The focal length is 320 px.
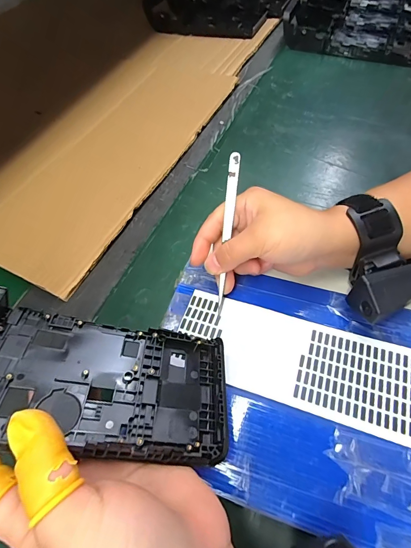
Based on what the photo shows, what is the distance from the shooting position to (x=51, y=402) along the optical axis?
0.611 feet

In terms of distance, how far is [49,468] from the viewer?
14.1 centimetres

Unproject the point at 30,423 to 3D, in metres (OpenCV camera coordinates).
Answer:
(-0.073, 0.061, 0.150)

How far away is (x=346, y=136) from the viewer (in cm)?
37.2

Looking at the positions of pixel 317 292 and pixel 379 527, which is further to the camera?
pixel 317 292

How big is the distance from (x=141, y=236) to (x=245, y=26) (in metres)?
0.455

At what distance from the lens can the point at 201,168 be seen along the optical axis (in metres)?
0.373

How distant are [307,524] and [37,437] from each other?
17.1 cm

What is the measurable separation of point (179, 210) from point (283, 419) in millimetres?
220

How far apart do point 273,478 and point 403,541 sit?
0.080m

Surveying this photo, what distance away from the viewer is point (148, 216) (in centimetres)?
34.8

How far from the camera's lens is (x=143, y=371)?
21.1 cm

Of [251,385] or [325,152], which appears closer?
[251,385]

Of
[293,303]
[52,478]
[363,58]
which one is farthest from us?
[363,58]

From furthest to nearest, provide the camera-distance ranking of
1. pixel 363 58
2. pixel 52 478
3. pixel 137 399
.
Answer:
1. pixel 363 58
2. pixel 137 399
3. pixel 52 478

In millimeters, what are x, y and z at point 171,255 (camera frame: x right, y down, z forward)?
(-32, -21, 323)

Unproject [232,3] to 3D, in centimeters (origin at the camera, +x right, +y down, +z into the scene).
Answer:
(5.3, -53.2, 55.7)

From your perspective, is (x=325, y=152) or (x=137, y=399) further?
(x=325, y=152)

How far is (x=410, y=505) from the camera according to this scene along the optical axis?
0.210 meters

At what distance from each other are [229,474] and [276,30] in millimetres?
631

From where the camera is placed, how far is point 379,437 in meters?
0.227

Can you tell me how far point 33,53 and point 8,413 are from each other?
0.859 m

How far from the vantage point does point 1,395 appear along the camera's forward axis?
7.15 inches
